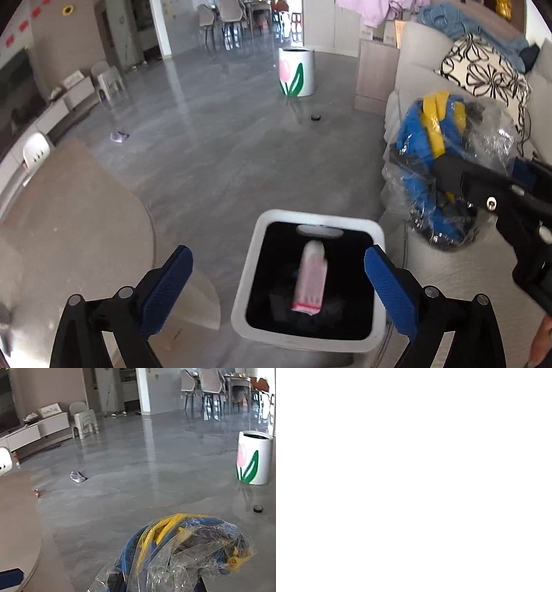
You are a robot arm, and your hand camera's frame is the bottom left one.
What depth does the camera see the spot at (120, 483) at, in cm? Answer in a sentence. The range from the camera to the spot at (120, 483) is 138.7 cm.
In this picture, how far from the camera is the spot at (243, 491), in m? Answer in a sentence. From the viewpoint of this photo, the spot at (243, 491) is 1.087 m away.
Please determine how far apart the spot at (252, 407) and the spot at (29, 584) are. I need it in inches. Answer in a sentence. The real-world distance between the spot at (252, 407) and the spot at (29, 584) is approximately 184.4 in.
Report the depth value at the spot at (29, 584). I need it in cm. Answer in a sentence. The spot at (29, 584) has a depth from the camera of 26.2 cm.
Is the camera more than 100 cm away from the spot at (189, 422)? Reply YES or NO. YES
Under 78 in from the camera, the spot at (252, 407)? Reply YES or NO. NO
